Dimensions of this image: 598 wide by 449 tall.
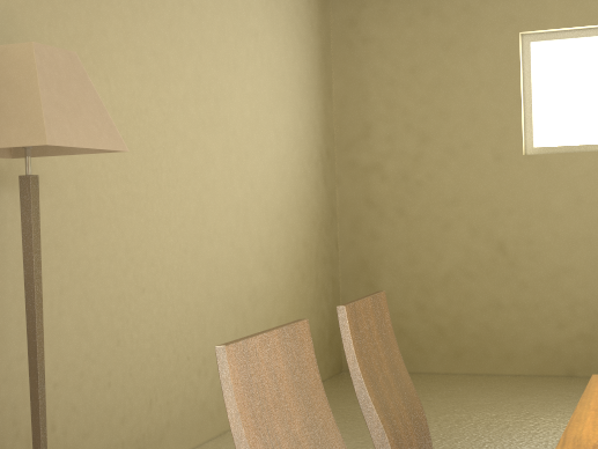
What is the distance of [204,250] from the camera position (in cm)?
545

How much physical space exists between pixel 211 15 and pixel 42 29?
1635 millimetres

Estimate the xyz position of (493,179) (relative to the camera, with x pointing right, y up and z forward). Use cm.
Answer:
(136, 31, 716)

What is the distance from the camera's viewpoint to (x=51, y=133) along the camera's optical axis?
321 centimetres

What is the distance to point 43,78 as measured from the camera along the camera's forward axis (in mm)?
3294

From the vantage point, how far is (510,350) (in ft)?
23.5

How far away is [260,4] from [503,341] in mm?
2869

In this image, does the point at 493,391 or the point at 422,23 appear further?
the point at 422,23

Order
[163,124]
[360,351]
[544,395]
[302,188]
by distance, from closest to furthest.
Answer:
[360,351] < [163,124] < [544,395] < [302,188]

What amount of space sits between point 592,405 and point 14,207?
2520 mm

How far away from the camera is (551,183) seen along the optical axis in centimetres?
702

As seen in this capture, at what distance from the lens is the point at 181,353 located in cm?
517

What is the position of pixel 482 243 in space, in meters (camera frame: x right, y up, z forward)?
(1.29, -0.13, 7.20)

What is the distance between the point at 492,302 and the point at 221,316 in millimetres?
2362

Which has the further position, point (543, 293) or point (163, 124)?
point (543, 293)

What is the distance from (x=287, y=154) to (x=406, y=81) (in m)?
1.25

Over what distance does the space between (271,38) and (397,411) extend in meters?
4.56

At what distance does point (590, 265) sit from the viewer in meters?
6.94

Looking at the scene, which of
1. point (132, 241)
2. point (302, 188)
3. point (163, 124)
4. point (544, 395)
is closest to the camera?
point (132, 241)

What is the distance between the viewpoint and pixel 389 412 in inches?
83.0

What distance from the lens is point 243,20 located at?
603 centimetres

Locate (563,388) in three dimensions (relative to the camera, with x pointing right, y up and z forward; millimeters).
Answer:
(1710, -1057, 6607)
